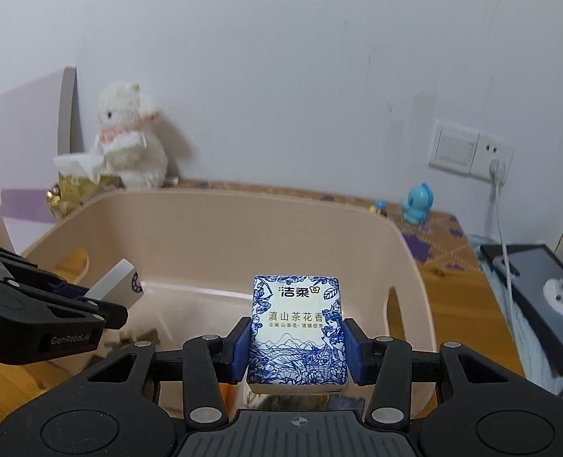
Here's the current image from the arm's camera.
Query: Depth reading at the surface at x=426, y=154 (millimeters)? Reply in plain English.
Result: Around 517 mm.
Query: Between the surface at x=76, y=304 and the surface at x=313, y=144, which is at greater depth? Reply in plain English.
Result: The surface at x=313, y=144 is the farther one.
Query: What's the depth of the surface at x=169, y=294 in this frame (millimeters)? Reply in plain English.
Result: The surface at x=169, y=294 sits about 330 mm away.
Query: camera to the surface at x=179, y=250 distance pls
In millimeters, please. Reply in plain English.
Result: Maybe 318 mm.
Query: If I'm looking through this camera, how far away is the surface at x=504, y=43 (millimeters)? Reply in plain English.
Result: Roughly 369 mm.
Query: For this image, is the surface at x=351, y=104 less than 1000 mm away from the camera? Answer yes or no.
Result: yes
Query: how far between the surface at x=426, y=154 and the surface at x=504, y=43
In millimeters, please. Reply in plain English.
Result: 284 mm or so.
